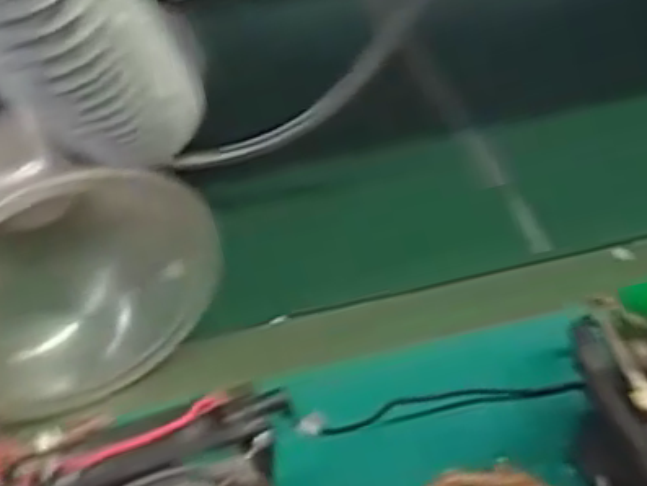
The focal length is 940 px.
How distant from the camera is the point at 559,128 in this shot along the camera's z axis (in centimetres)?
81.6

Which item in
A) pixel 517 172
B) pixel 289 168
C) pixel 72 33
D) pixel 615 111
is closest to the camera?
pixel 72 33

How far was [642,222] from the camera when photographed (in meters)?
0.79

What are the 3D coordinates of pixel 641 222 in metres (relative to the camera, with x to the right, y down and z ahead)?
(0.248, -0.018, 0.787)

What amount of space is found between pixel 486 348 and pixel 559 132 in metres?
0.26

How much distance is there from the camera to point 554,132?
0.82 metres

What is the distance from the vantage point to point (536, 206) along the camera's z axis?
853 millimetres

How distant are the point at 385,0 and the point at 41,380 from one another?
0.55 m

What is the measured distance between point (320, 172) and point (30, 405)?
1.544 ft

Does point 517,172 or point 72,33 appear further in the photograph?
point 517,172

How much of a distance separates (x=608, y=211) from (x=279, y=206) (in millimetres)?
321

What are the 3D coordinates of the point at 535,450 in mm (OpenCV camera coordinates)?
(126, 125, 606)

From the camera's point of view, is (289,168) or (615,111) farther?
(289,168)

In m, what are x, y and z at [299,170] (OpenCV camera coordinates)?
(-0.026, -0.075, 0.955)

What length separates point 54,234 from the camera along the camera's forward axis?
0.56m

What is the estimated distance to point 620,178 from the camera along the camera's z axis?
78.8 cm

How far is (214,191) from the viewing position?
96.8 centimetres

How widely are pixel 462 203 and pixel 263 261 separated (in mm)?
216

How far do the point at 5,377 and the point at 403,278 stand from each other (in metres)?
0.49

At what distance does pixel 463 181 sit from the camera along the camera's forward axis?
0.90m

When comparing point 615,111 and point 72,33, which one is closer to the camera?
point 72,33

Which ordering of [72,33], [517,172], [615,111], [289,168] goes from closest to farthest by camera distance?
[72,33]
[615,111]
[517,172]
[289,168]

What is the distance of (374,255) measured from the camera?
37.80 inches
